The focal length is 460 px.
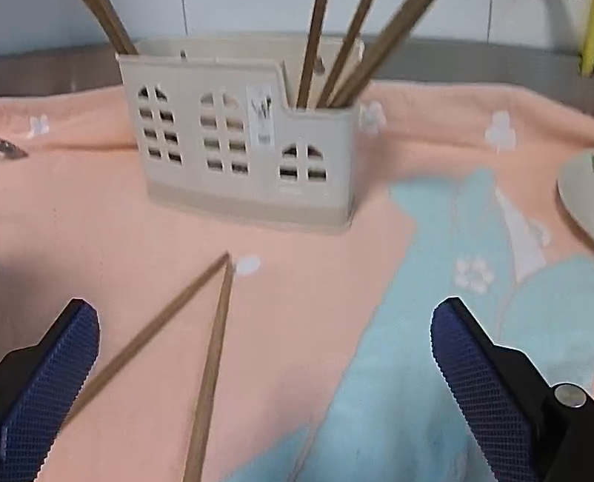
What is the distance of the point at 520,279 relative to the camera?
0.326m

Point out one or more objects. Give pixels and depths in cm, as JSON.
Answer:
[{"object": "caddy", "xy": [245, 152], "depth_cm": 34.6}]

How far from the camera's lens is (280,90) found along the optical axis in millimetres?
304

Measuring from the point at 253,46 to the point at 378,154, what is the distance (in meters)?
0.181

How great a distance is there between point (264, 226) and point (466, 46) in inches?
10.83

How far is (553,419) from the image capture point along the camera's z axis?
0.227 feet

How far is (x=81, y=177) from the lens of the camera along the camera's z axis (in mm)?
447

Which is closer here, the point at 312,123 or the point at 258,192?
the point at 312,123

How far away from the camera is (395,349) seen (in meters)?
0.286

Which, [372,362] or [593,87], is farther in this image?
[593,87]

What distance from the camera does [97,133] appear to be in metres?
0.483

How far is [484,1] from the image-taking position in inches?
15.58

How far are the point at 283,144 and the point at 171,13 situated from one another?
0.803ft

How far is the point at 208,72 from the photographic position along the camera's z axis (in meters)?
0.307

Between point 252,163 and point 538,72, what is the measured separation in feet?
1.048

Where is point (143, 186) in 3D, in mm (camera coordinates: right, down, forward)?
(-154, -53, 437)

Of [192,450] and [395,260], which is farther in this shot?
[395,260]

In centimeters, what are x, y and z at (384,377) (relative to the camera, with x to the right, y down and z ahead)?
(5.4, 8.5, 27.0)
